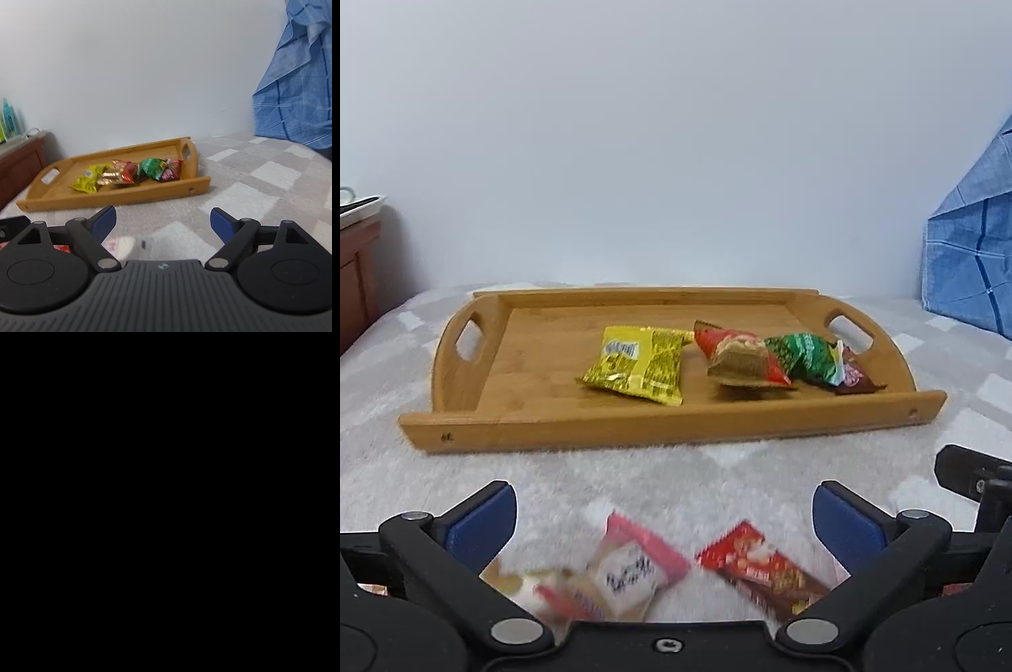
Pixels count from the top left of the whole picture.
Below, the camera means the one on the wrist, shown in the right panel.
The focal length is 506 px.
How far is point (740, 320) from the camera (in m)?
0.509
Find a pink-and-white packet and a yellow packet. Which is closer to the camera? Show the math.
Pink-and-white packet: at (632, 570), depth ~ 20.4 cm
Yellow packet: at (636, 364), depth ~ 37.1 cm
Depths: 20.4 < 37.1
Answer: pink-and-white packet
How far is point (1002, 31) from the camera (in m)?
0.546
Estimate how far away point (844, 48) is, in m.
0.573
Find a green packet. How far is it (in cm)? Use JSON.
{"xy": [804, 357], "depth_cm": 36.3}
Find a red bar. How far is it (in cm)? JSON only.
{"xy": [764, 567], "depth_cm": 21.9}
